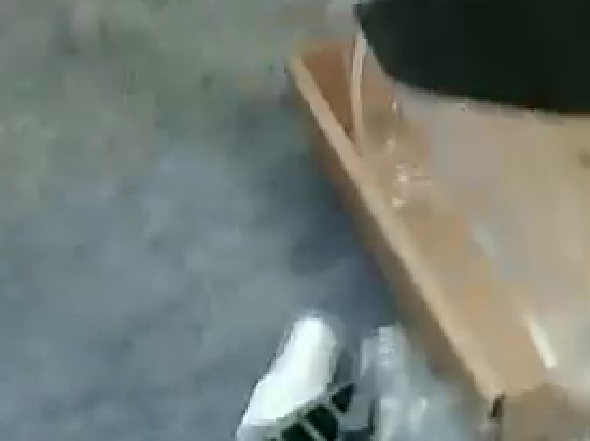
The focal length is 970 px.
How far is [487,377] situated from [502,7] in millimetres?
146

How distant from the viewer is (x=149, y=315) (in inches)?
12.56

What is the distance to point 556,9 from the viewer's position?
0.103 meters

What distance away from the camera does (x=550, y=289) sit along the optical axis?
299 mm

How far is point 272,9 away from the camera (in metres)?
0.415

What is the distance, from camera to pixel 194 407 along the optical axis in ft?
0.965

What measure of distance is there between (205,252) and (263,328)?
3.9 centimetres

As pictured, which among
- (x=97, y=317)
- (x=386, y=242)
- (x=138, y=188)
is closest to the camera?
(x=386, y=242)

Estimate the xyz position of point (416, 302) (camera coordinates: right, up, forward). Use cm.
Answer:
(3.3, -2.3, 26.6)

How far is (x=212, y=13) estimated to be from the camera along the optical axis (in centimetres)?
41.9

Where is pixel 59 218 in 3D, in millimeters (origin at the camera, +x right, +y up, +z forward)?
(-81, 1, 354)

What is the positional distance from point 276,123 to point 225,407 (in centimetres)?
12.0

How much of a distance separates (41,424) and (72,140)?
4.75 inches

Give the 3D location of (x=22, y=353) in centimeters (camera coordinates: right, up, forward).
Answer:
(-8.4, -4.2, 31.8)

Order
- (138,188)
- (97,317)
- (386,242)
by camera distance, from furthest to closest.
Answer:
(138,188), (97,317), (386,242)

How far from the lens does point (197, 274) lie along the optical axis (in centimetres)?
32.7

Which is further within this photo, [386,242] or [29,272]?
[29,272]

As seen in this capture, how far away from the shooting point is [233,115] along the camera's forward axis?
376 mm

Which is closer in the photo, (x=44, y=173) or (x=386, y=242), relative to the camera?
(x=386, y=242)

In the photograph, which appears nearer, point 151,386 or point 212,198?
point 151,386

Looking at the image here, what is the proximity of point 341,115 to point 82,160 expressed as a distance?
0.104 meters

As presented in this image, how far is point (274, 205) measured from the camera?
0.342m

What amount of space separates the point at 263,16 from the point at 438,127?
0.103 metres
